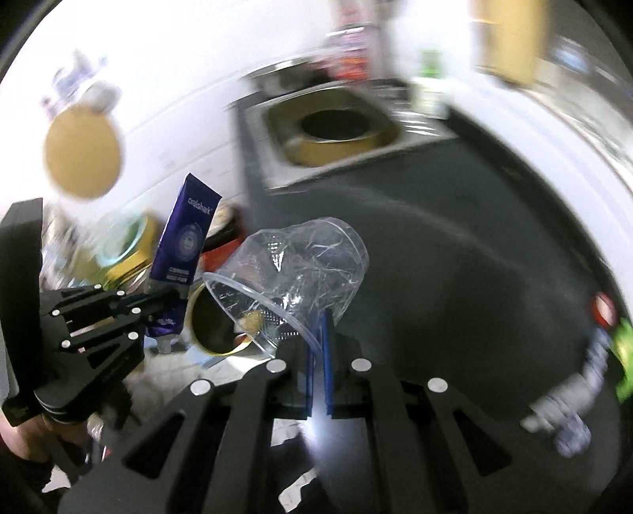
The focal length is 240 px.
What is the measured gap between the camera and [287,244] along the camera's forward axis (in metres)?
0.137

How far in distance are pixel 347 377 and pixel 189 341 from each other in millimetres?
1194

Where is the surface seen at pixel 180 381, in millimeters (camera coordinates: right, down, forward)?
(-736, 652, 1027)

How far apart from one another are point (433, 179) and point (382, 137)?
200mm

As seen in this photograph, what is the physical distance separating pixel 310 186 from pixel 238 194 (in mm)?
915

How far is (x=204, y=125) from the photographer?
2.780 feet

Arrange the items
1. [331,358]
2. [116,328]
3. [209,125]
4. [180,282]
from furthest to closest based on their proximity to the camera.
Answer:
[209,125], [180,282], [116,328], [331,358]

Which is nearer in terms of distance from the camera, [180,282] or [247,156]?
[180,282]

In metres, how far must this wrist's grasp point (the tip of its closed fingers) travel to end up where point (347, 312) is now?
0.166

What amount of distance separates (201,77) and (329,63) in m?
0.508

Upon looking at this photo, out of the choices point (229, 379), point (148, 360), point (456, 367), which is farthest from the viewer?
point (148, 360)

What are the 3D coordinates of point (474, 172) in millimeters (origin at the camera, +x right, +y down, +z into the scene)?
(296, -164, 369)

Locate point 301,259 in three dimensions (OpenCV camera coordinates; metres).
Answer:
(-0.009, 0.000, 0.133)

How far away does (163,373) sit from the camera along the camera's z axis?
3.482 ft

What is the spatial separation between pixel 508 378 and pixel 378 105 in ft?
2.201

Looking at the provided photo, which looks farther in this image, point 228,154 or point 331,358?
point 228,154

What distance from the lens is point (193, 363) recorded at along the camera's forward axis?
1070mm

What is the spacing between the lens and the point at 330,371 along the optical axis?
0.080m

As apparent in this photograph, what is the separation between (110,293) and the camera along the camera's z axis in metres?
0.145

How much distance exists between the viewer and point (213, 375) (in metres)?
1.022

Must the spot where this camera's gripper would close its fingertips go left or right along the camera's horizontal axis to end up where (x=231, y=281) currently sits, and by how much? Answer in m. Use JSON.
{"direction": "left", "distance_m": 0.046}

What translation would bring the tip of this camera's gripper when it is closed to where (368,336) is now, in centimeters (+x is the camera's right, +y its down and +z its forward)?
(5.7, 5.3, 14.0)

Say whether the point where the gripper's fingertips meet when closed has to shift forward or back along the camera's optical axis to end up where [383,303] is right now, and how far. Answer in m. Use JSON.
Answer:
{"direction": "forward", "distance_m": 0.157}

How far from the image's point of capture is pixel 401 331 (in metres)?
0.264

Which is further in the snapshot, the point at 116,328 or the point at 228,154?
the point at 228,154

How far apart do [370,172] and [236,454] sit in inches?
17.05

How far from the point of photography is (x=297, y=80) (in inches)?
25.65
